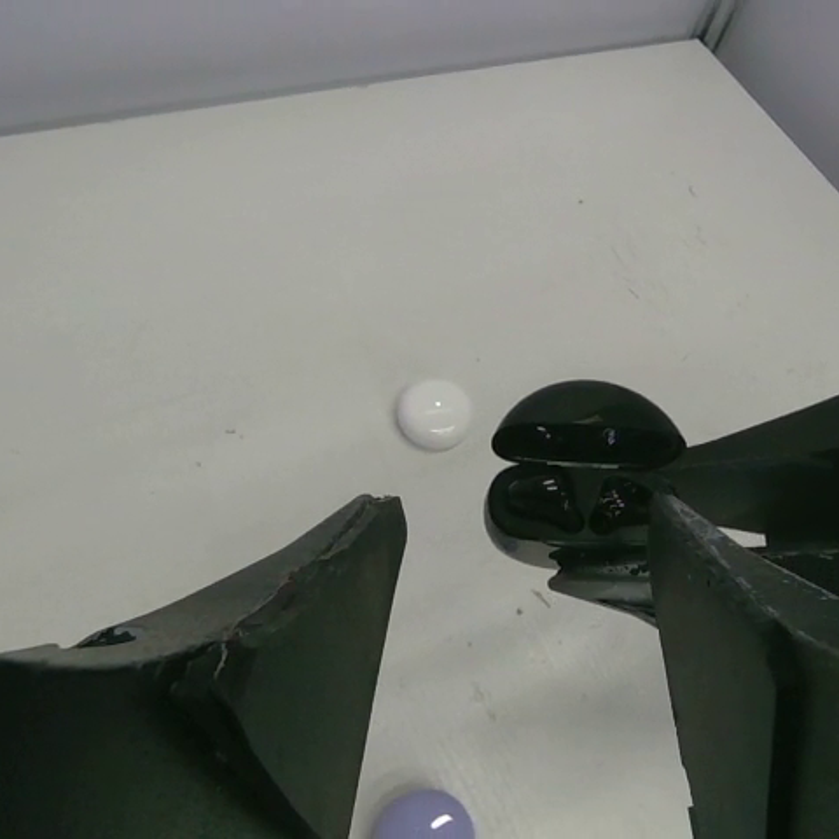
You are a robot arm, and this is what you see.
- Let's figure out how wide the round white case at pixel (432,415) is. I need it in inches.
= 1.9
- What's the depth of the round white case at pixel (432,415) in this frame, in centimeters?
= 44.1
